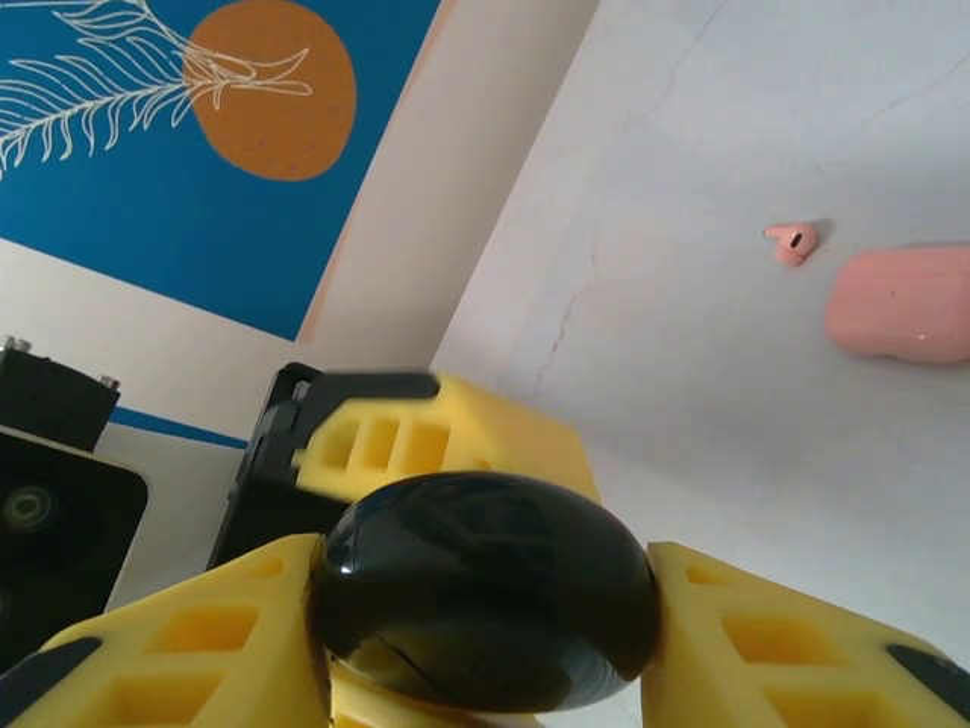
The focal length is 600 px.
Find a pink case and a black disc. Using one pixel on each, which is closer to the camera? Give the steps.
Pink case: pixel (901, 302), depth ≈ 22.7 cm
Black disc: pixel (493, 592), depth ≈ 6.9 cm
Comparison: 6.9 < 22.7
Answer: black disc
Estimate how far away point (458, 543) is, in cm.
7.1
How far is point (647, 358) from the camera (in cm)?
36.1
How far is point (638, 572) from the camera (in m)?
0.077
